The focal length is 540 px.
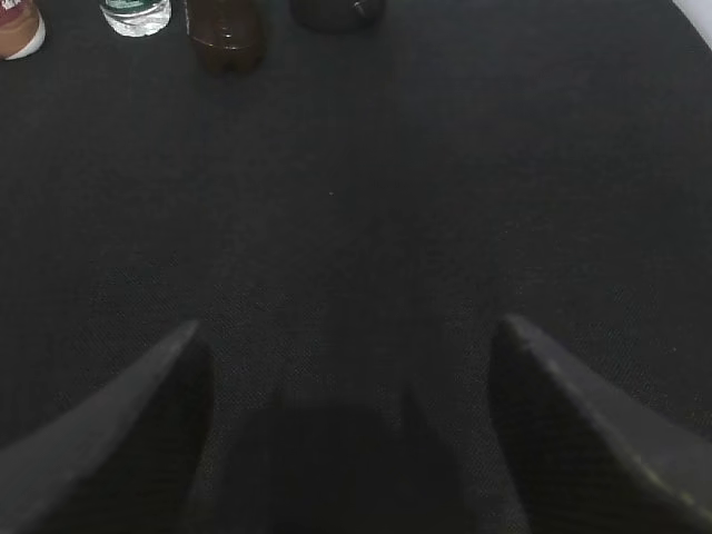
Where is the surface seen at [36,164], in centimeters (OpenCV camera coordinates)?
(-20.8, -5.3, 35.6)

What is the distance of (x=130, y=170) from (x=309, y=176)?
0.377ft

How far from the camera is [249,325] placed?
0.926 ft

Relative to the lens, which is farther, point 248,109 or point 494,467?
point 248,109

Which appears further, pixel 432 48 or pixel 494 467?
pixel 432 48

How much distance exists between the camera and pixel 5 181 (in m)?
0.348

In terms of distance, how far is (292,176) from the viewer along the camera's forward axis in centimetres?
34.2

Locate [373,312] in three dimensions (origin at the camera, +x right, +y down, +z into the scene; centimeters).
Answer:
(0.8, 3.4, 28.5)

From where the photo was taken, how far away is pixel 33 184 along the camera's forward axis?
34.6cm

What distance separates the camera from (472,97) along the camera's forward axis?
379 millimetres

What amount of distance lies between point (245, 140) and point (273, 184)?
0.148 feet

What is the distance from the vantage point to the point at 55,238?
0.319 metres

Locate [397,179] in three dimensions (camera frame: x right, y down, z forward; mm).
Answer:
(24, -42, 337)

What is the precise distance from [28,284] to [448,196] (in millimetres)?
241

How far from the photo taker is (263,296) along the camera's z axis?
292 mm

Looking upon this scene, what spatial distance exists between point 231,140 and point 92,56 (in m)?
0.155

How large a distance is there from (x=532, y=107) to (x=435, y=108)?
0.212ft

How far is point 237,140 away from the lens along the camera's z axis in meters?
0.363

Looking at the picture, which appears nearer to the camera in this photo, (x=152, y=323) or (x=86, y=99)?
(x=152, y=323)

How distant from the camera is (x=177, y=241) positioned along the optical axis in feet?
1.031

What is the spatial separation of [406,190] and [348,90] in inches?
4.05
